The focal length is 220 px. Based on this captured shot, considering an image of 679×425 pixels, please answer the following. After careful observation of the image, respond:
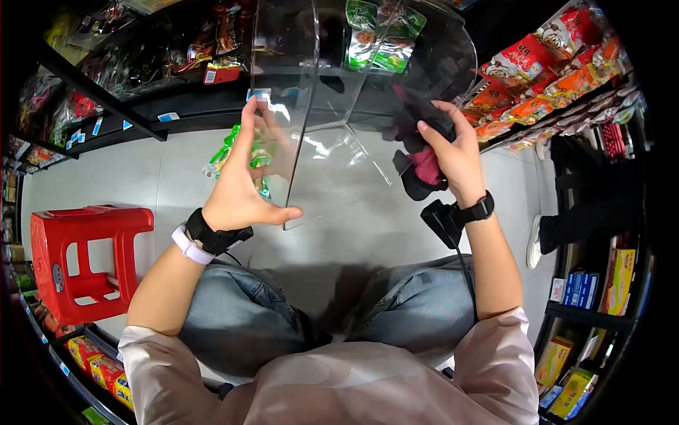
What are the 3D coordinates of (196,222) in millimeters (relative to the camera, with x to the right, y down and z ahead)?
(-149, 25, 212)

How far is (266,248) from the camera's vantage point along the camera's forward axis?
62.5 cm

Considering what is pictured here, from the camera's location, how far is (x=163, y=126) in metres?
0.549

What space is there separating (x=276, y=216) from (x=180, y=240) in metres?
0.119

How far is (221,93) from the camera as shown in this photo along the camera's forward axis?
0.465 metres

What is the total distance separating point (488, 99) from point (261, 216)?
43.1 cm

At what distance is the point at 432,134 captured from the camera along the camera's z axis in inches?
9.17

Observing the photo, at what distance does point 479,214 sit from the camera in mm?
217

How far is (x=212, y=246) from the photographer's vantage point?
22.3 centimetres

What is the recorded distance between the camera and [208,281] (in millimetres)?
273

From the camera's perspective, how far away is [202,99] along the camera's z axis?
0.468 metres

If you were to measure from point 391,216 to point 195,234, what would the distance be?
0.549 meters

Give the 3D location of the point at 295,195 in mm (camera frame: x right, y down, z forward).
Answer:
(-100, -14, 667)

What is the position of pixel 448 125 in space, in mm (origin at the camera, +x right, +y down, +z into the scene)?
(145, -91, 222)

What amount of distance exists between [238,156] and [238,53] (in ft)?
1.100

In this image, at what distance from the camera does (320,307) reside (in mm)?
623
